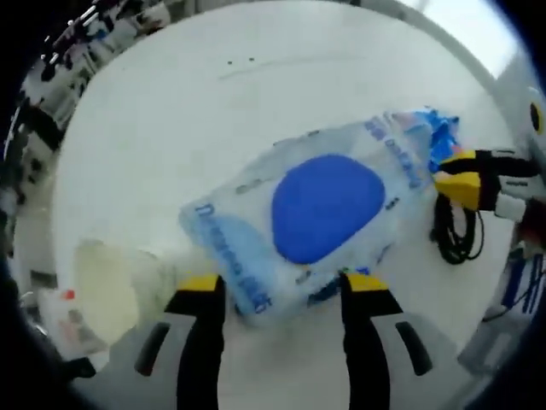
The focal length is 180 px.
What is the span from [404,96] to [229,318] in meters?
0.395

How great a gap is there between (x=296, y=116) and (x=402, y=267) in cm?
20.0

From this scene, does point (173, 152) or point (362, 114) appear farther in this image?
point (362, 114)

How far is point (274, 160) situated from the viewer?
0.519 ft

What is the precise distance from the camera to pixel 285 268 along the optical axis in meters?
0.136

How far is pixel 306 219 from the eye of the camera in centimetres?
14.3

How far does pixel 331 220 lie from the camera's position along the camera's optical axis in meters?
0.143

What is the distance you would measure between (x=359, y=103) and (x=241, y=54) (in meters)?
0.215

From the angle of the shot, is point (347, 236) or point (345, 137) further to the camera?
point (345, 137)

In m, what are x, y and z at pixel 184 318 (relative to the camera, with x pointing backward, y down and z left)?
(-0.062, 0.053, 0.043)

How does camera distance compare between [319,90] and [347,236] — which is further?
[319,90]

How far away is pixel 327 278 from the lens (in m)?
0.136

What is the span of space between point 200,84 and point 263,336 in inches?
12.40

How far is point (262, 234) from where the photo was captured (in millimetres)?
142

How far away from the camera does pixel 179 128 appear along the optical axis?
18.3 centimetres

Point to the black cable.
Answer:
[456, 236]

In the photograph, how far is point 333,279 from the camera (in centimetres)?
13.5

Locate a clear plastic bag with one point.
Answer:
(111,286)

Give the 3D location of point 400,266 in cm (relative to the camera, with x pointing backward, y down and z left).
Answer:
(-14.6, 6.6, -12.3)
